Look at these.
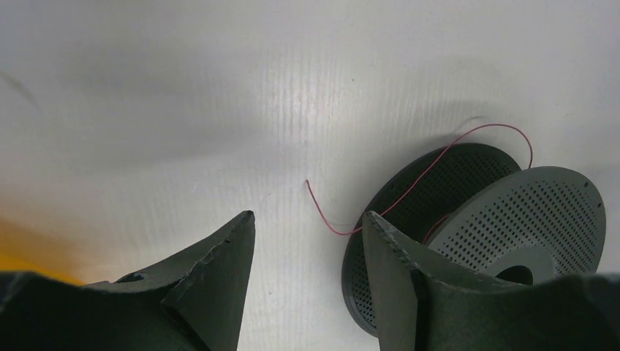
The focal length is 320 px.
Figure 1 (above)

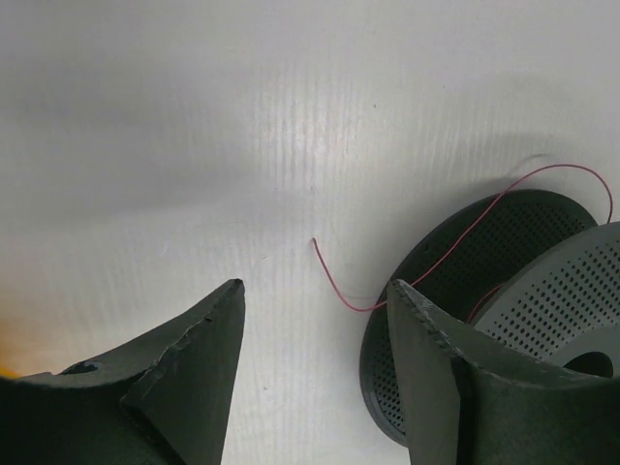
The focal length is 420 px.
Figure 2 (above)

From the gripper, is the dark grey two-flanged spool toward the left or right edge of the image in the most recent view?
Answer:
Right
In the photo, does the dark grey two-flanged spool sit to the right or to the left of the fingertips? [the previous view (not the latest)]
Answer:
Right
